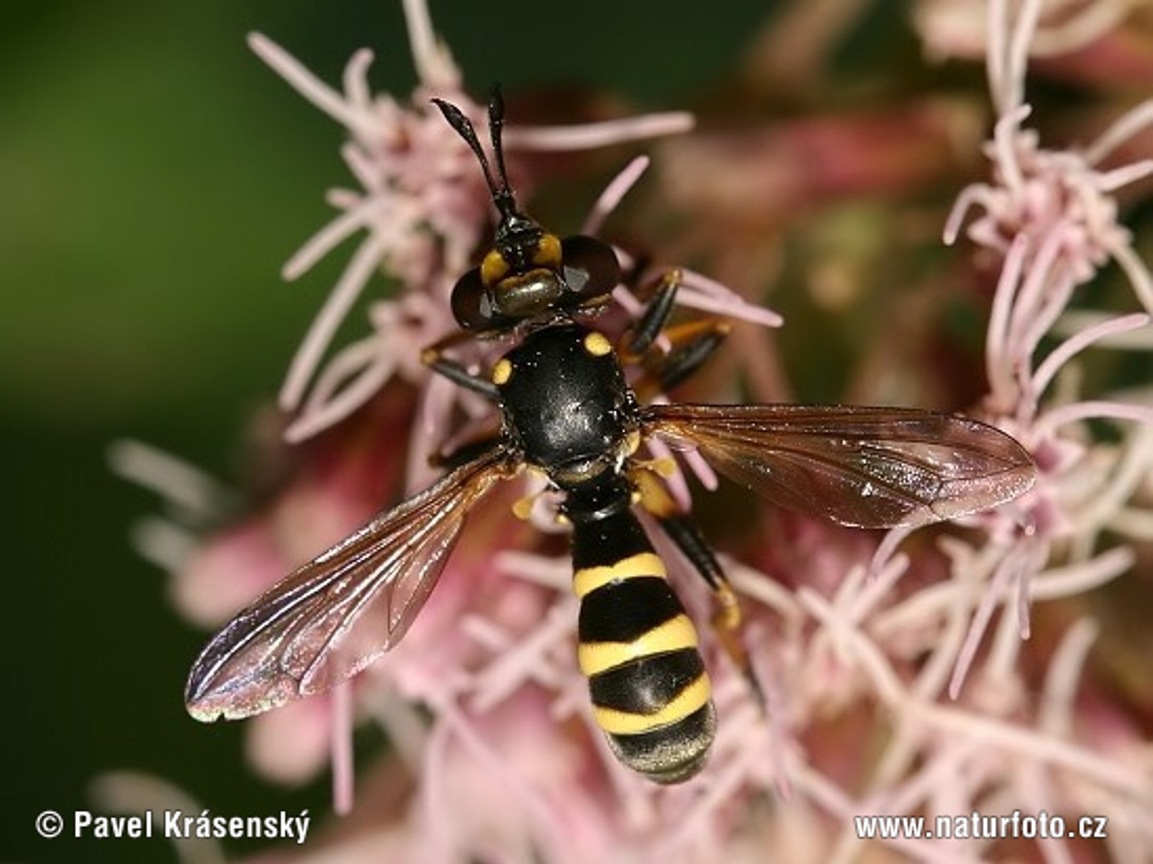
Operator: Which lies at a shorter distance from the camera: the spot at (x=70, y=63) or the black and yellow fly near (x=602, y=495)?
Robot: The black and yellow fly near (x=602, y=495).
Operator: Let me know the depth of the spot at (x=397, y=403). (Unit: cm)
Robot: Approx. 7.7cm.
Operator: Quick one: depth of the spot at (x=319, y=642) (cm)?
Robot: Approx. 6.8cm.
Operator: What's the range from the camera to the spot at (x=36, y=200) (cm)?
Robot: Approx. 9.5cm.
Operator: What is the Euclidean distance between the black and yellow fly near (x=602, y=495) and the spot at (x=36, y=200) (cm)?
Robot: Approx. 3.0cm.
